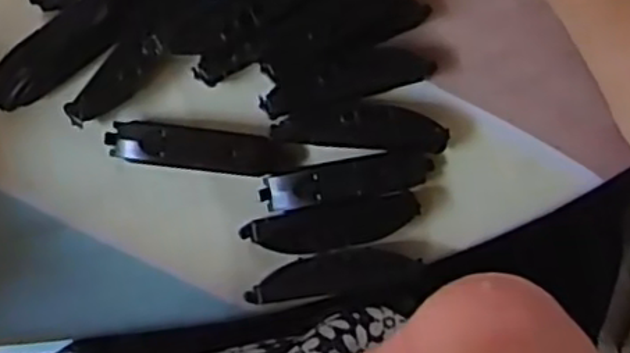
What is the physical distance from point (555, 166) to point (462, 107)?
56 millimetres

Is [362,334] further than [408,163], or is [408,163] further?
[408,163]

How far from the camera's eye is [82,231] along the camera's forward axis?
1.208ft

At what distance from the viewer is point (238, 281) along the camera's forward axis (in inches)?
14.60

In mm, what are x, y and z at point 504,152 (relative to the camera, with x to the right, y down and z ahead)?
(93, -12, 393)

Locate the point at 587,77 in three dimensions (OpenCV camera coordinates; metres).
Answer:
(0.128, -0.047, 0.374)

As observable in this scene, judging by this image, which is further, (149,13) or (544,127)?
(544,127)

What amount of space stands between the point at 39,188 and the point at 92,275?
0.046m

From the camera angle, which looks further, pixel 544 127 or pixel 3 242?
pixel 544 127

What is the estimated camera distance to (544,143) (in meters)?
0.398

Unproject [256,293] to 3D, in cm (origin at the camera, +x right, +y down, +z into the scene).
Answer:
(-2.6, 5.3, 36.2)

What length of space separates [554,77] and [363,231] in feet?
0.388

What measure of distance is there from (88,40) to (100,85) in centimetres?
2.1

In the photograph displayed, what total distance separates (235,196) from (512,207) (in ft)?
0.443

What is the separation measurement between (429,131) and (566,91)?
2.81 inches

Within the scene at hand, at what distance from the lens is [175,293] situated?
372 millimetres

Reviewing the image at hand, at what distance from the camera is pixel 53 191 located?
1.197 feet

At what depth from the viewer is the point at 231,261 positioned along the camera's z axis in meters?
0.371

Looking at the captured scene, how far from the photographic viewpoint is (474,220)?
0.392m

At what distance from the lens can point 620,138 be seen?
38.4 centimetres

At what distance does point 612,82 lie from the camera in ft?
1.194
